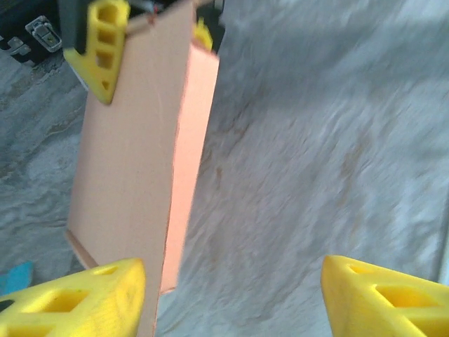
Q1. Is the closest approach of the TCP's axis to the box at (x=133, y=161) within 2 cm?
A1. No

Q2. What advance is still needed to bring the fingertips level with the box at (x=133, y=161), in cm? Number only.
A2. 7.0

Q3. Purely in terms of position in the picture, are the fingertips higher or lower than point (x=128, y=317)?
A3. Higher

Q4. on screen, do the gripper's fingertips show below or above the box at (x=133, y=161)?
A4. Below

